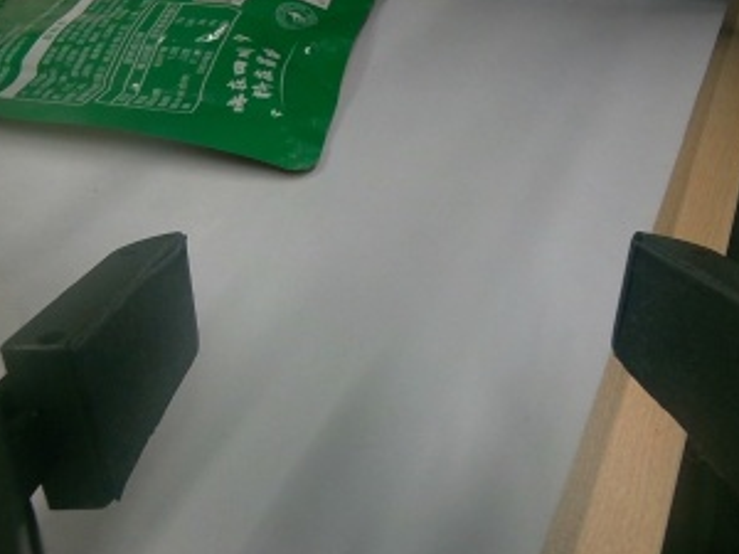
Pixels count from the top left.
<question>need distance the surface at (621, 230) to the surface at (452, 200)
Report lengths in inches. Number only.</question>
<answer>2.2</answer>
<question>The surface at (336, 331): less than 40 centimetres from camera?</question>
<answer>Yes</answer>
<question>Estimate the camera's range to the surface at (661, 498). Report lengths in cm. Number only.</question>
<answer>12.7</answer>
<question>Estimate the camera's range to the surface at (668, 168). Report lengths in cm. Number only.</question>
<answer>19.6</answer>
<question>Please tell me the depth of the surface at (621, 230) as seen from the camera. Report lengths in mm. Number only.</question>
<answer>177</answer>
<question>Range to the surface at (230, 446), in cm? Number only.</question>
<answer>12.9</answer>
